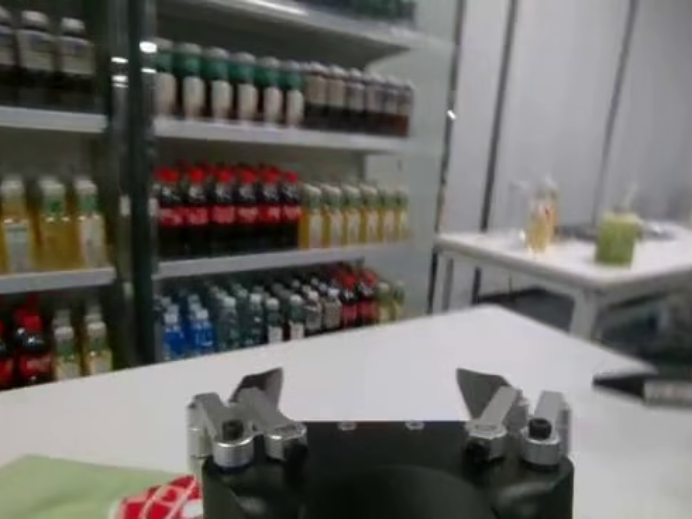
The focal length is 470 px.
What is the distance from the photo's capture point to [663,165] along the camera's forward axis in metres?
3.937

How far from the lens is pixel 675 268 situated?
132.0cm

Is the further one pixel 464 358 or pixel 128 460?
pixel 464 358

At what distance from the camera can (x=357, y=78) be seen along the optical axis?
1.459 metres

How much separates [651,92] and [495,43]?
1768 mm

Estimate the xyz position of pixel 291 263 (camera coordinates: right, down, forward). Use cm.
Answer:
(-16.4, 1.1, 138.7)

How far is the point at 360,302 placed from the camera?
5.170 feet

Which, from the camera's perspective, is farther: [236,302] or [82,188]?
[236,302]

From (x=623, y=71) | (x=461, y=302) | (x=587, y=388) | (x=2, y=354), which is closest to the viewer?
(x=587, y=388)

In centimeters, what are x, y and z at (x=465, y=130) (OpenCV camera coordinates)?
(69.8, -75.0, 272.6)

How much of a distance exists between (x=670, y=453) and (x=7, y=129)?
150.2 cm

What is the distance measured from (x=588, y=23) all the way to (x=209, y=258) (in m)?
3.136

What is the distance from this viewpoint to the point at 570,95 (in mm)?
3157

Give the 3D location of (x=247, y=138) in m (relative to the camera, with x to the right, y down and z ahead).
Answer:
(-0.273, -0.332, 1.288)

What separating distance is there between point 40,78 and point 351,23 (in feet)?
2.778

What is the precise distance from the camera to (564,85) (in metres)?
3.105

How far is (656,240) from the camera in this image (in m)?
1.810

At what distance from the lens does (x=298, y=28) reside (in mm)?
1401

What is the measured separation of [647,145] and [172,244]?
3.932 meters

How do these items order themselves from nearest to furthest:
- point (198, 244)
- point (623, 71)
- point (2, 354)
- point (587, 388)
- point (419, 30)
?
point (587, 388) → point (2, 354) → point (198, 244) → point (419, 30) → point (623, 71)

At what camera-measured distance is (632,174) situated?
3.711m

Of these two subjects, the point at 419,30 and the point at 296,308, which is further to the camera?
the point at 419,30

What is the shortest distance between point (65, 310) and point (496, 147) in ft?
8.210
